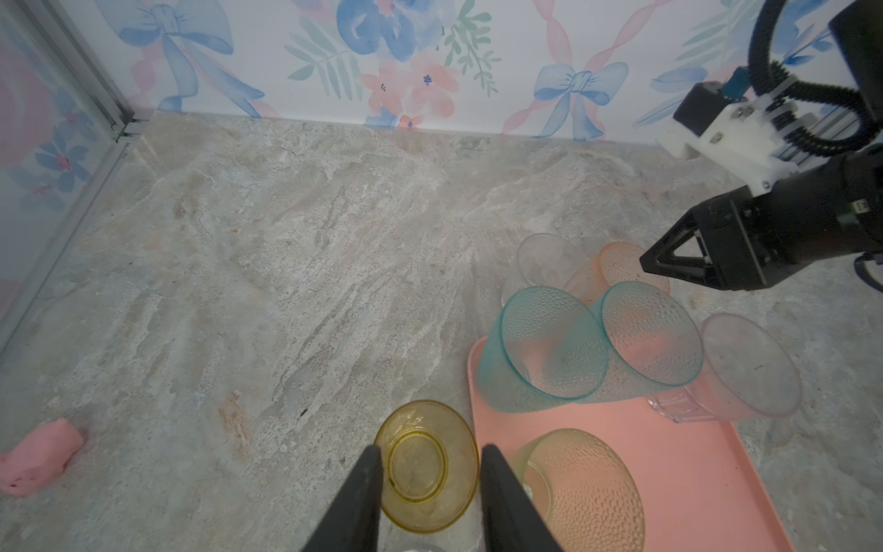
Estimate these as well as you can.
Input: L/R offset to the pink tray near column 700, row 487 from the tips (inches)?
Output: 10.0 inches to the right
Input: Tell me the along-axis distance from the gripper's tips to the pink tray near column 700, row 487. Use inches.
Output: 4.6 inches
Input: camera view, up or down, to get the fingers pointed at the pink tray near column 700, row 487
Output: down
